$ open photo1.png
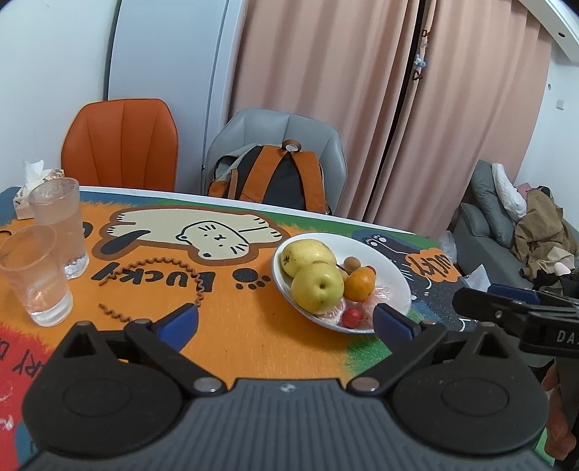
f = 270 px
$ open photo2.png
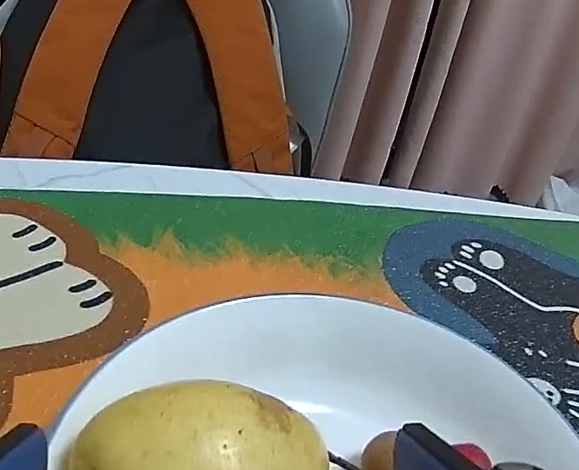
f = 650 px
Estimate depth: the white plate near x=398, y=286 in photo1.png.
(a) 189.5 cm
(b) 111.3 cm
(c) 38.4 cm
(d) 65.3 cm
(c) 38.4 cm
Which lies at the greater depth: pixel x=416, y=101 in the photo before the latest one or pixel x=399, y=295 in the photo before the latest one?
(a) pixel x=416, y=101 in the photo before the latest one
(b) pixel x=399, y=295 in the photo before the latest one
(a) pixel x=416, y=101 in the photo before the latest one
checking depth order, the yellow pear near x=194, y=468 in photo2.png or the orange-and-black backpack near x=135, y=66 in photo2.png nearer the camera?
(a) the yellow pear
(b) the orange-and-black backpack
(a) the yellow pear
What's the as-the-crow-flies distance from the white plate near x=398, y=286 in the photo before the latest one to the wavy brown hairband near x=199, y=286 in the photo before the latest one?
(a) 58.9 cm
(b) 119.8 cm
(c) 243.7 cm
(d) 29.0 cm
(d) 29.0 cm
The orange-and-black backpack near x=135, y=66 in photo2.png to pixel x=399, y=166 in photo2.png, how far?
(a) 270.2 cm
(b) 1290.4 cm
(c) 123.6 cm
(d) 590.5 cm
(c) 123.6 cm
